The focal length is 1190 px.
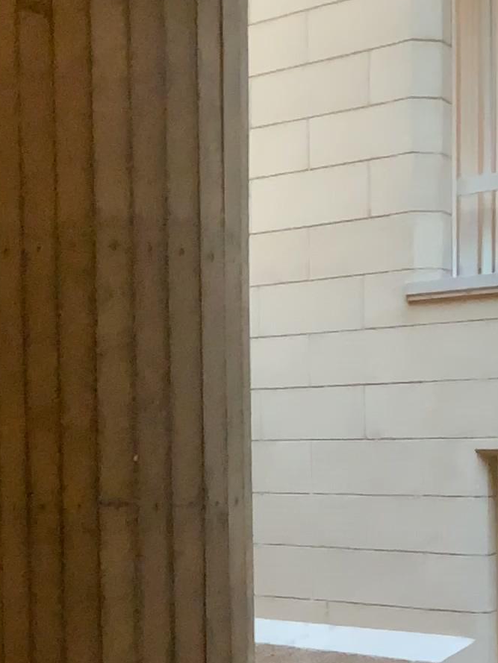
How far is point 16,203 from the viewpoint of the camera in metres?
2.03

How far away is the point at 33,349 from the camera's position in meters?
2.00

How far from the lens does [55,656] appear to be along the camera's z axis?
1.95m

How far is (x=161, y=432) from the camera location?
1.99 meters

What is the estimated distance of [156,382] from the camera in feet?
6.54

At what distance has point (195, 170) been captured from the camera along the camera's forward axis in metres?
2.06

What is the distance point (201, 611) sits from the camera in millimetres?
2009

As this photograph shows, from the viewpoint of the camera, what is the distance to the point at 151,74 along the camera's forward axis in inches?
80.2
